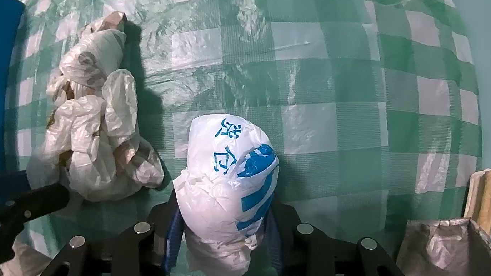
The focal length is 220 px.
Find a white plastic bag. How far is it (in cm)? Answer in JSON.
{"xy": [225, 187], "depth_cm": 8.2}
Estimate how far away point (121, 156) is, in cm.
12.8
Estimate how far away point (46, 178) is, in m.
0.116
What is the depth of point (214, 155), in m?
0.088
